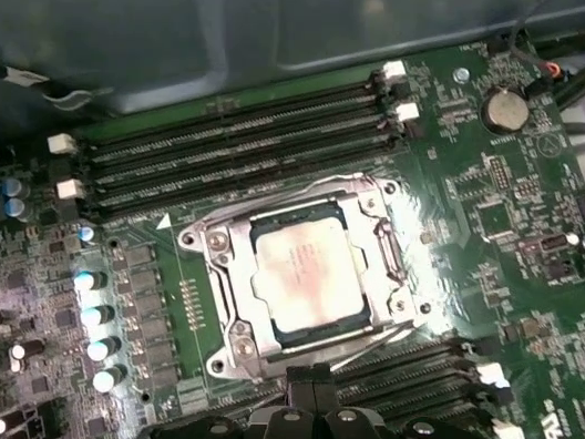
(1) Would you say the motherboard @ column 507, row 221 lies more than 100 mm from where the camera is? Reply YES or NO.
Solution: YES
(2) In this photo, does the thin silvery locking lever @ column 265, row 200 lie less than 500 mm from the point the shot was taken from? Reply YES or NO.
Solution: YES
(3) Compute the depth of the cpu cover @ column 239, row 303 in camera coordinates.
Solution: 186 mm
